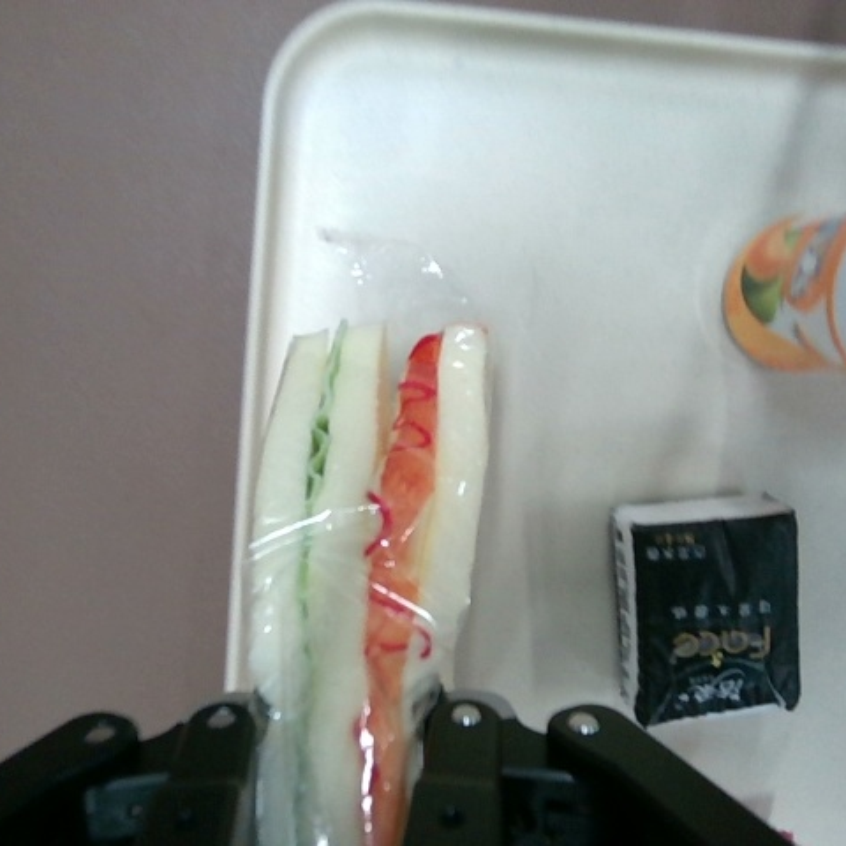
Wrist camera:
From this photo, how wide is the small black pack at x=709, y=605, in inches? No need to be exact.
About 2 inches.
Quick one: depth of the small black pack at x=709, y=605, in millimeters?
About 211 millimeters.
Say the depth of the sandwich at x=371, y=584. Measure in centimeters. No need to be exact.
About 13 centimeters.
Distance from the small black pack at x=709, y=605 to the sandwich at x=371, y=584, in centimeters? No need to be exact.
About 13 centimeters.
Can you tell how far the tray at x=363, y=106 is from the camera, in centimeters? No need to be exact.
About 22 centimeters.
